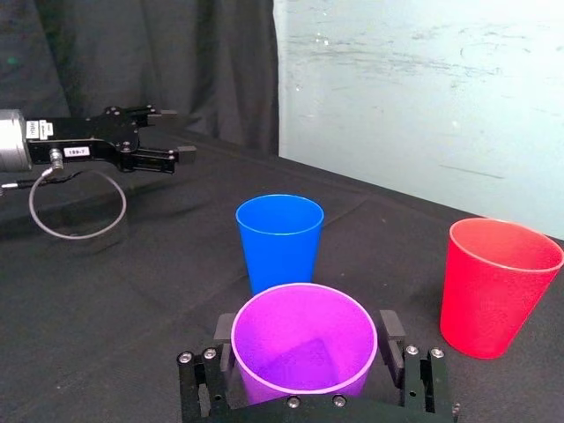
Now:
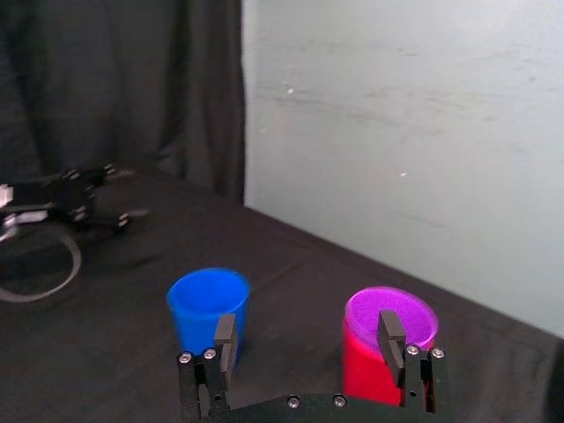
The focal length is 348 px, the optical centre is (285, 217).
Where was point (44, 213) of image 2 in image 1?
[89, 148]
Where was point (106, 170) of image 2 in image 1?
[149, 108]
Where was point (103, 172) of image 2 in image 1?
[146, 110]
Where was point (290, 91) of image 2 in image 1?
[325, 43]
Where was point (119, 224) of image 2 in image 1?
[169, 157]
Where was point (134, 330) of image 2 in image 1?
[190, 270]
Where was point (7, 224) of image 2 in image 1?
[51, 157]
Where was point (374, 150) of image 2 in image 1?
[421, 99]
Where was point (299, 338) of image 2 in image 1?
[372, 276]
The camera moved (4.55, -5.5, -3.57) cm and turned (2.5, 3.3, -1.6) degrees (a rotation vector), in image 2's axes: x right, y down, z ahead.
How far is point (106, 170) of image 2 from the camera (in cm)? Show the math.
Same point in image 1: (149, 108)
Lens distortion: small
With the camera's turn undone = (149, 108) rotated by (-2.5, -3.3, 1.6) degrees = (130, 118)
Disparity in y = 118 - 170 = -52 px
Pixels from centre = 118 - 217 = -99 px
Depth = (focal length · move down - pixels from centre · move ahead) / disparity = (348 · (-5.5) - (-99) · (-3.57)) / (-52) = (-1914 - 353.43) / (-52) = -2267.43 / (-52) = 43.6 cm
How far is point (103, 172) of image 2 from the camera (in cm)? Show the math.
Same point in image 1: (146, 110)
Lens distortion: small
With the camera's turn undone = (146, 110) rotated by (-2.5, -3.3, 1.6) degrees = (127, 120)
Disparity in y = 120 - 172 = -52 px
Pixels from centre = 120 - 217 = -97 px
Depth = (focal length · move down - pixels from centre · move ahead) / disparity = (348 · (-5.5) - (-97) · (-3.57)) / (-52) = (-1914 - 346.29) / (-52) = -2260.29 / (-52) = 43.5 cm
